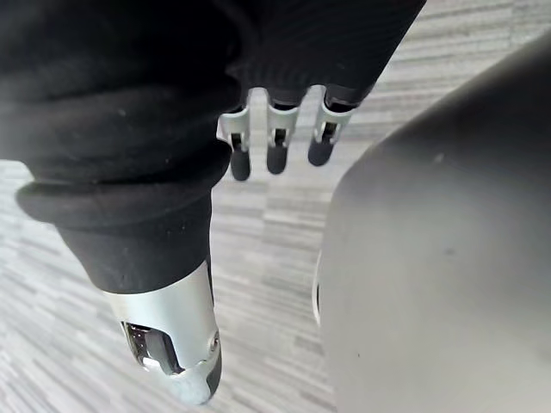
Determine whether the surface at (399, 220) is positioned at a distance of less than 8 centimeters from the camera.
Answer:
No
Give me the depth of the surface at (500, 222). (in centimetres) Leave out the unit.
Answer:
12.1
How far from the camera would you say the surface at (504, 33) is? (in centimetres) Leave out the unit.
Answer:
45.9
